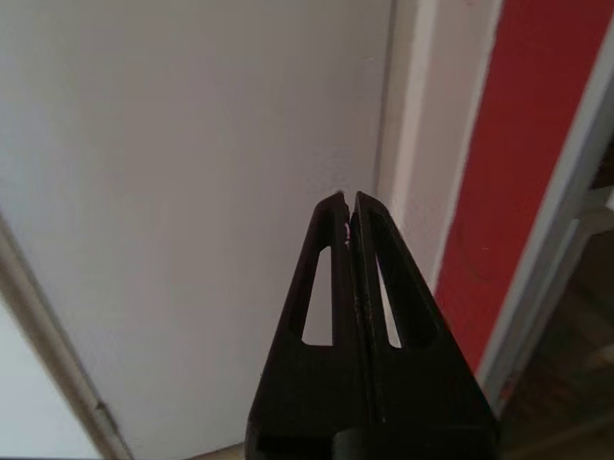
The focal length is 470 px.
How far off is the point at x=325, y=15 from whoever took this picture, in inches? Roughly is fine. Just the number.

21

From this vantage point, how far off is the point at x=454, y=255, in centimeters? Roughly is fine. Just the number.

79

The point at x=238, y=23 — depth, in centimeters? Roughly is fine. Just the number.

52

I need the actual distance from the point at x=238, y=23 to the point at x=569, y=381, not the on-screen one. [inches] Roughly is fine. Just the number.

32

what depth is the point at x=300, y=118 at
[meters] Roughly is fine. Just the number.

0.61

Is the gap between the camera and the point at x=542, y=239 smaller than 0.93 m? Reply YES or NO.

YES

